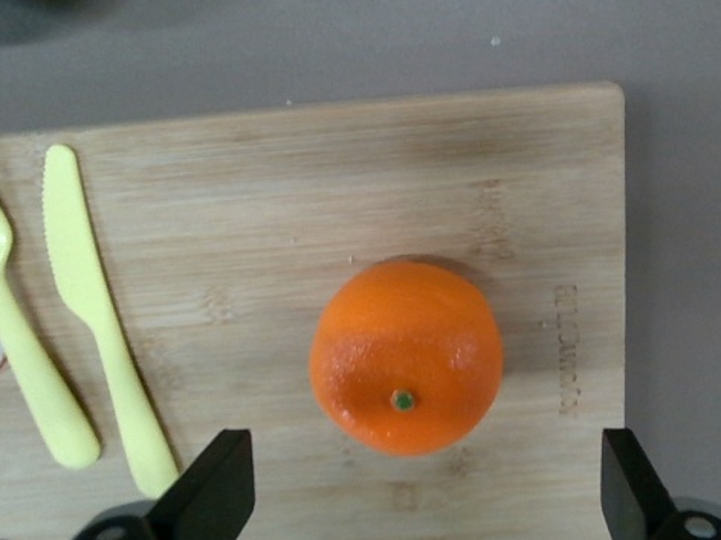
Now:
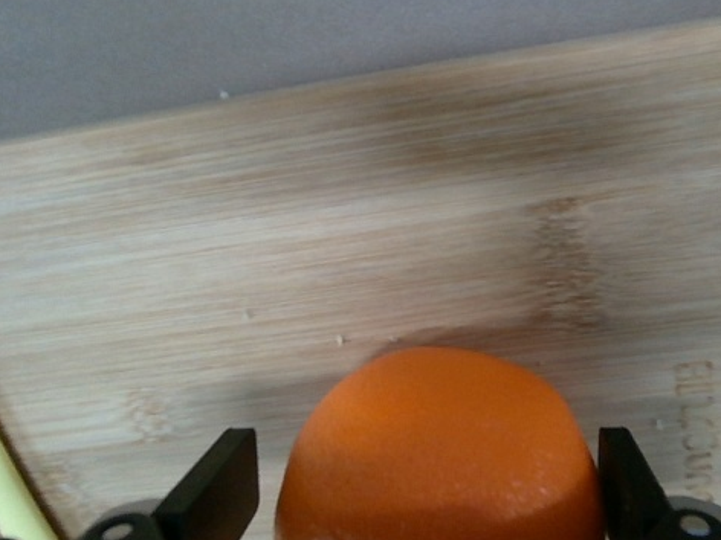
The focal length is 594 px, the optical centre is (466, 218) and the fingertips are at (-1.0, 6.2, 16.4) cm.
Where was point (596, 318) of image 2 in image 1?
[508, 254]
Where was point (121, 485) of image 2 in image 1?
[192, 354]
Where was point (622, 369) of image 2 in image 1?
[523, 287]
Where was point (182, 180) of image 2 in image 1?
[263, 153]
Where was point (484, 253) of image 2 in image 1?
[444, 210]
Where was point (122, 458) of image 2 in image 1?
[196, 334]
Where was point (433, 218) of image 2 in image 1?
[414, 186]
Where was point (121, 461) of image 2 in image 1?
[194, 336]
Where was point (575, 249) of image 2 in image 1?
[497, 210]
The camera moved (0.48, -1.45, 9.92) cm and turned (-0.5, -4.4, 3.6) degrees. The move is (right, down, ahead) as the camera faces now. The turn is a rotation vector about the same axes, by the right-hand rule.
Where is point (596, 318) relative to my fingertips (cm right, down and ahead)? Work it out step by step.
Same point in image 1: (508, 254)
Lens distortion: small
Without the rotation = (508, 254) rotated by (0.5, 4.4, -3.6) degrees = (556, 245)
Parallax in y = 245 - 318 = -73 px
Pixels from centre = 245 - 218 = 27 px
Depth = (focal length * move down - pixels from centre * move ahead) / parallax = (594 * (-1.45) - 27 * 9.92) / (-73) = (-861.3 - 267.84) / (-73) = -1129.14 / (-73) = 15.5 cm
Right of the camera = (x - centre x) * depth / focal length = (596 - 466) * 15.5 / 594 = 3.4 cm
Down from the camera = (y - centre y) * depth / focal length = (318 - 218) * 15.5 / 594 = 2.6 cm
From the fingertips = (right, down, depth) - fingertips = (3.4, 2.6, 15.5) - (-1.0, 6.2, 16.4) = (4.4, -3.6, -0.9) cm
Is that point where the fingertips would close? no
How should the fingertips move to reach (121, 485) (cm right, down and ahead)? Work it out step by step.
Same point in image 1: (192, 354)
Lens distortion: small
Without the rotation = (192, 354) rotated by (0.5, 4.4, -3.6) degrees = (254, 359)
Parallax in x = 254 - 121 = 133 px
Pixels from centre = 254 - 466 = -212 px
Depth = (focal length * move right - pixels from centre * move ahead) / parallax = (594 * 0.48 - (-212) * 9.92) / 133 = (285.12 - (-2103.04)) / 133 = 2388.16 / 133 = 18.0 cm
Right of the camera: about -10.6 cm
Down from the camera: about 8.2 cm
From the fingertips = (right, down, depth) - fingertips = (-10.6, 8.2, 18.0) - (-1.0, 6.2, 16.4) = (-9.6, 2.0, 1.6) cm
Is that point where the fingertips would close? no
